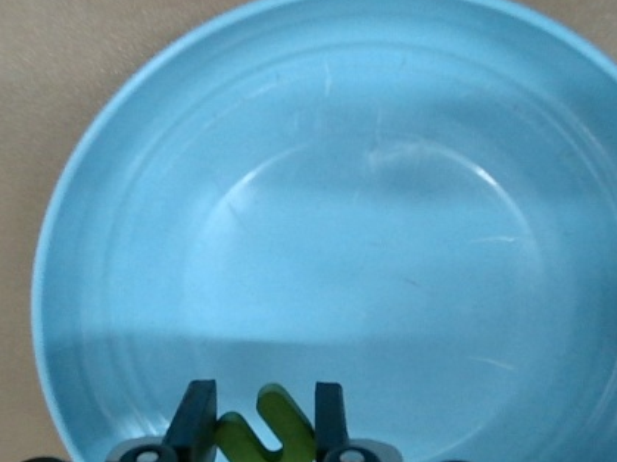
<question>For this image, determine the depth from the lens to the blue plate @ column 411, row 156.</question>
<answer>18 cm.</answer>
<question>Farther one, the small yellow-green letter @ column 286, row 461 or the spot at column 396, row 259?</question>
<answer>The spot at column 396, row 259.</answer>
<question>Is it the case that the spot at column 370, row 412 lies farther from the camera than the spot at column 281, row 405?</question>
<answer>Yes.</answer>
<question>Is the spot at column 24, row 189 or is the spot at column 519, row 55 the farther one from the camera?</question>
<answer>The spot at column 24, row 189.</answer>
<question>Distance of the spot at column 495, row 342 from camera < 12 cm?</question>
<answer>No.</answer>
